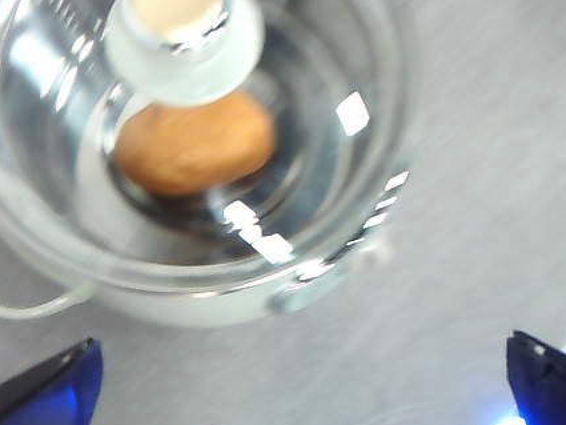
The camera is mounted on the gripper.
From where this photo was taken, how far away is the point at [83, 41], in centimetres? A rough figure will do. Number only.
38
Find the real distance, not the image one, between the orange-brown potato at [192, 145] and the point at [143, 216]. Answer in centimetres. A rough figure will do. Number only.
8
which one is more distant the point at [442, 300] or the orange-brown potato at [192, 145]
point at [442, 300]
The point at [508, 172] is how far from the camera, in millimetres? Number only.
461
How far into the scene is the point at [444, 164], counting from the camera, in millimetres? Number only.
462
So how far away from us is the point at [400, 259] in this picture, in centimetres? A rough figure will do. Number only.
44
